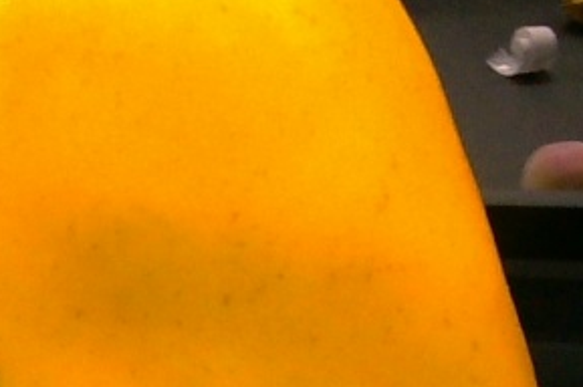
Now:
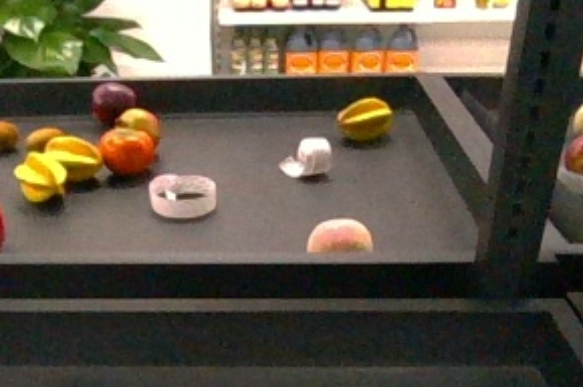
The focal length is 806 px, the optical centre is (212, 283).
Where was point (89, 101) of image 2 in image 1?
out of view
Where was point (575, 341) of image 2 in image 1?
out of view
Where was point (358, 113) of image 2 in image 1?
out of view
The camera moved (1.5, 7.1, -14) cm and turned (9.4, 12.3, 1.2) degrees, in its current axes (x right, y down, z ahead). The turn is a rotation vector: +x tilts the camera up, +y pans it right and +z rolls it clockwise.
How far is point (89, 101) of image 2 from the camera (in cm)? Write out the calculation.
Same point in image 1: out of view, so can't triangulate
Estimated depth ≈ 158.5 cm
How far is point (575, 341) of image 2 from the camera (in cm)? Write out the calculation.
Same point in image 1: out of view, so can't triangulate
Estimated depth ≈ 76.5 cm
